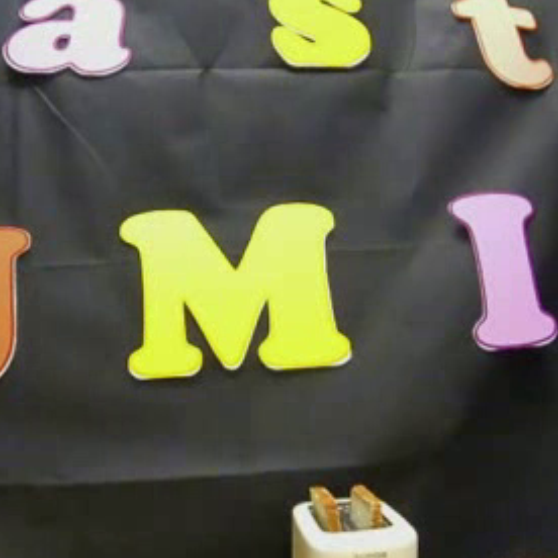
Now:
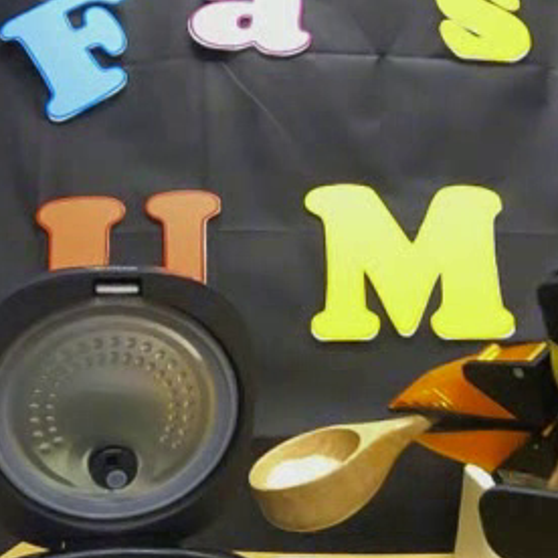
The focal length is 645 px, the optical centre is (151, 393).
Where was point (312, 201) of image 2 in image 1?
[127, 230]
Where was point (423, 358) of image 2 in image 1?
[251, 391]
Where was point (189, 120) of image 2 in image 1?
[0, 151]
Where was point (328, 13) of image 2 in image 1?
[151, 27]
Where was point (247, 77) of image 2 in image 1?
[62, 102]
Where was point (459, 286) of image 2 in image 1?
[289, 311]
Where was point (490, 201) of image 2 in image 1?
[322, 218]
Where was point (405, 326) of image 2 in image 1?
[230, 358]
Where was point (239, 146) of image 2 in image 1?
[51, 176]
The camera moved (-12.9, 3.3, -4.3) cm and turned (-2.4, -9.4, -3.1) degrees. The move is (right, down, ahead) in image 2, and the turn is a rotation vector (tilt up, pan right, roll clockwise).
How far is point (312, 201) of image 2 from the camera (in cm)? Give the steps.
In image 1: (127, 230)
Lens distortion: too large to triangulate
Estimated depth ~ 97.9 cm
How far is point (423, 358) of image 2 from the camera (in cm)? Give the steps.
In image 1: (251, 391)
Lens distortion: too large to triangulate
Estimated depth ~ 95.1 cm
